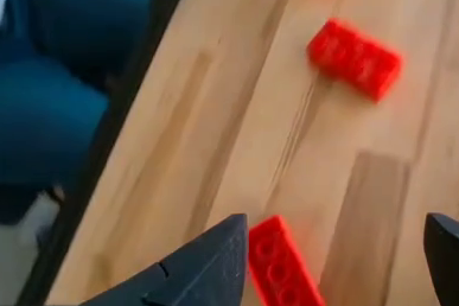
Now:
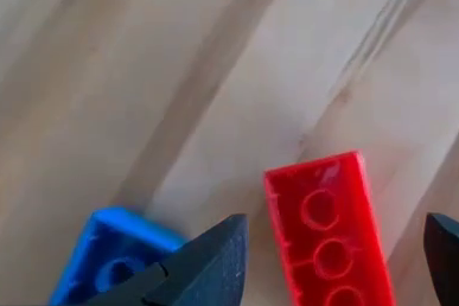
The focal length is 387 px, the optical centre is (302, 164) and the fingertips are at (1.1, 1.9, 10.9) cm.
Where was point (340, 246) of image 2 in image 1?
[281, 266]
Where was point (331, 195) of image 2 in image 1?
[270, 240]
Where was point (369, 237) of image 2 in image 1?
[294, 258]
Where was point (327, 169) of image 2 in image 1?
[266, 228]
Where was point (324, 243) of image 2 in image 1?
[271, 266]
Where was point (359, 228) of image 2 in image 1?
[288, 254]
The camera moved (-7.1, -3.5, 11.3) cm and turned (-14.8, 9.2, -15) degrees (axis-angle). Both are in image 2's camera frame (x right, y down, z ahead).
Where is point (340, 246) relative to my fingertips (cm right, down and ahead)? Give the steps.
Match in image 1: (281, 266)
Lens distortion: small
With the camera's turn undone = (281, 266) rotated by (14.8, -9.2, 15) degrees = (207, 149)
Shift in x = 207 - 340 = -133 px
Pixels from centre = 207 - 302 = -95 px
Depth = (focal length * move right - pixels from centre * move ahead) / shift = (387 * (-7.1) - (-95) * 11.3) / (-133) = (-2747.7 - (-1073.5)) / (-133) = -1674.2 / (-133) = 12.6 cm
Right of the camera = (x - centre x) * depth / focal length = (340 - 302) * 12.6 / 387 = 1.2 cm
Down from the camera = (y - centre y) * depth / focal length = (246 - 164) * 12.6 / 387 = 2.7 cm
Offset = (right, down, depth) - fingertips = (1.2, 2.7, 12.6) - (1.1, 1.9, 10.9) = (0.1, 0.8, 1.7) cm
Between the fingers? maybe
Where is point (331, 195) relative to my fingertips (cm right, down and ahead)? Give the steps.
Match in image 1: (270, 240)
Lens distortion: small
With the camera's turn undone = (270, 240) rotated by (14.8, -9.2, 15) degrees = (201, 121)
Shift in x = 201 - 331 = -130 px
Pixels from centre = 201 - 302 = -101 px
Depth = (focal length * move right - pixels from centre * move ahead) / shift = (387 * (-7.1) - (-101) * 11.3) / (-130) = (-2747.7 - (-1141.3)) / (-130) = -1606.4 / (-130) = 12.4 cm
Right of the camera = (x - centre x) * depth / focal length = (331 - 302) * 12.4 / 387 = 0.9 cm
Down from the camera = (y - centre y) * depth / focal length = (195 - 164) * 12.4 / 387 = 1.0 cm
Offset = (right, down, depth) - fingertips = (0.9, 1.0, 12.4) - (1.1, 1.9, 10.9) = (-0.2, -0.9, 1.5) cm
Between the fingers? no
